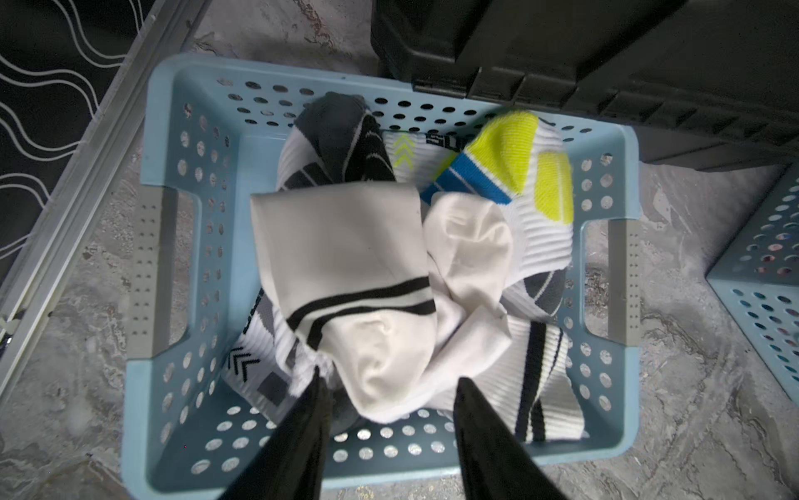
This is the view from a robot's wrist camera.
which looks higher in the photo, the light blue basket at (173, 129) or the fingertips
The light blue basket at (173, 129).
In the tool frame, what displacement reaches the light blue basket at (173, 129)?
Left: 0.114 meters, up: 0.069 meters, forward: 0.090 meters.
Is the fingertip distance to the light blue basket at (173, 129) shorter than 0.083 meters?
No.
